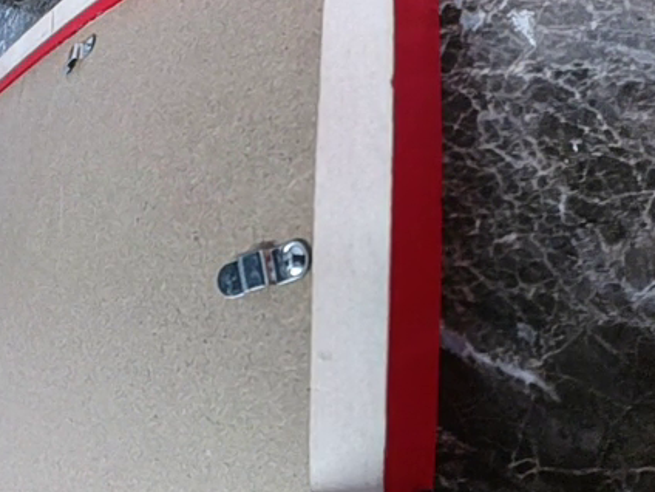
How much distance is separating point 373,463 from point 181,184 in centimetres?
8.8

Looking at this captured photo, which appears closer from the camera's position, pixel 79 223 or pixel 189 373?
pixel 189 373

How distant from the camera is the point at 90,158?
6.67 inches

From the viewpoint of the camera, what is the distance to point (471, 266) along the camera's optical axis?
9.6 cm

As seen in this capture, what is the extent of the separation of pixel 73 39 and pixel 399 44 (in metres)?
0.163

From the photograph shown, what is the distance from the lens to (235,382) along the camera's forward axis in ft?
0.390

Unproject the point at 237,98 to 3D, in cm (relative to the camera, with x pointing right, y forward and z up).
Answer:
(-2.3, 12.7, 3.6)

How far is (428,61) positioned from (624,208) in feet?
0.154

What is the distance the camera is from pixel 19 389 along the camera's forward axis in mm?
199

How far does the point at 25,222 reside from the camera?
20.3 cm

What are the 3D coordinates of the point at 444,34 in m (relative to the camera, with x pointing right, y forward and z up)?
(0.024, 0.103, 0.044)

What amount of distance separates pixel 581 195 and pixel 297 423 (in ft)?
0.237

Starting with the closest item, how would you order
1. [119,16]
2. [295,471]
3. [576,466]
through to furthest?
[576,466] < [295,471] < [119,16]

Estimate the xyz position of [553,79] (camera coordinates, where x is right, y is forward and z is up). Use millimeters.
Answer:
(42, 89, 31)

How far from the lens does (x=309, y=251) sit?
10.8 centimetres

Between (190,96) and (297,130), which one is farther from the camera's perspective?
(190,96)

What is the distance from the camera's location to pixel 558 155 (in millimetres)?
88

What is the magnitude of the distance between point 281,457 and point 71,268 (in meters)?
0.108

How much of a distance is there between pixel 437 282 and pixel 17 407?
0.655ft

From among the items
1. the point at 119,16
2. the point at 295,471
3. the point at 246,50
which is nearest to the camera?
the point at 295,471

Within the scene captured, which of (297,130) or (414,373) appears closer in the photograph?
(414,373)

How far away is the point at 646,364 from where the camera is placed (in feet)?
0.248

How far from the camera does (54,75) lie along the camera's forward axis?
0.199 metres
